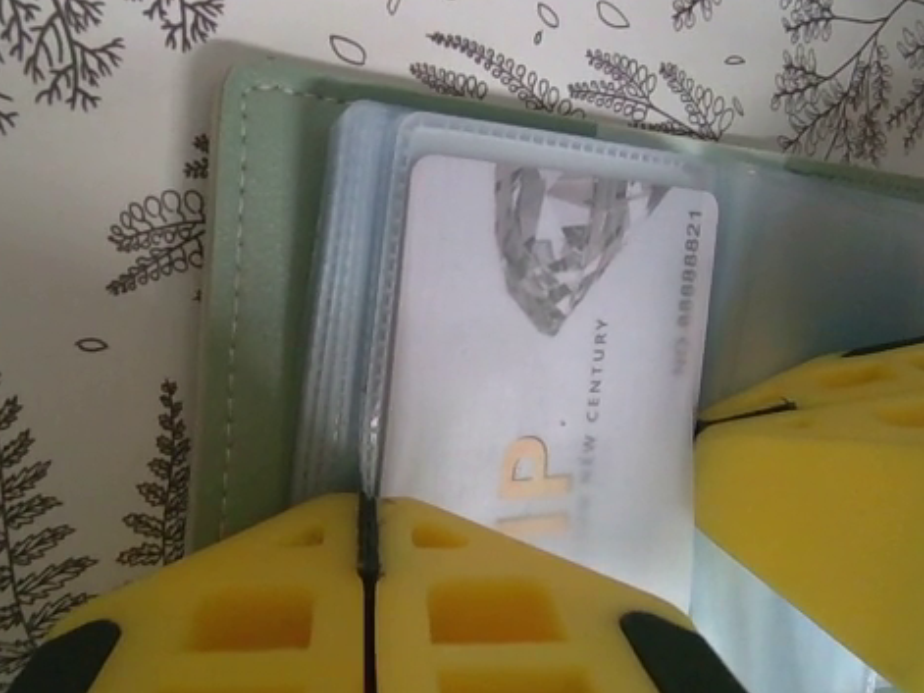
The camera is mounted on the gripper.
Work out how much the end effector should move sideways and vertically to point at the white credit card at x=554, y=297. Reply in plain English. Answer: Shift it 0.025 m right and 0.021 m up.
